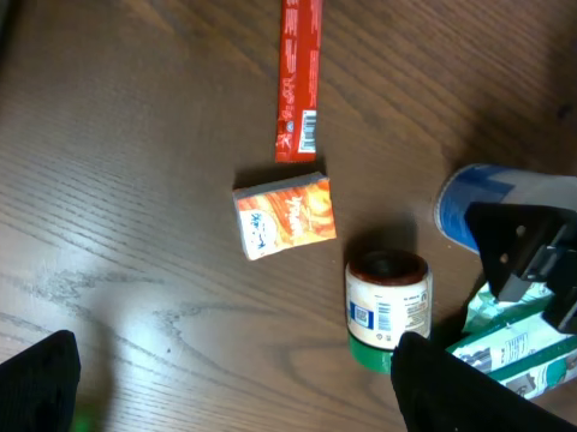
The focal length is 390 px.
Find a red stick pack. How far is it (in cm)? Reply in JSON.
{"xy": [299, 22], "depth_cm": 28.0}
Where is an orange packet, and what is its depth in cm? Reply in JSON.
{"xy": [284, 208], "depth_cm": 29.3}
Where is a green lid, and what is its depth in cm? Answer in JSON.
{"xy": [372, 358], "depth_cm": 32.1}
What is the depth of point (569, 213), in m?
0.225
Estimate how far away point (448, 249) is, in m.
0.366
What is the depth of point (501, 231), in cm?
25.5
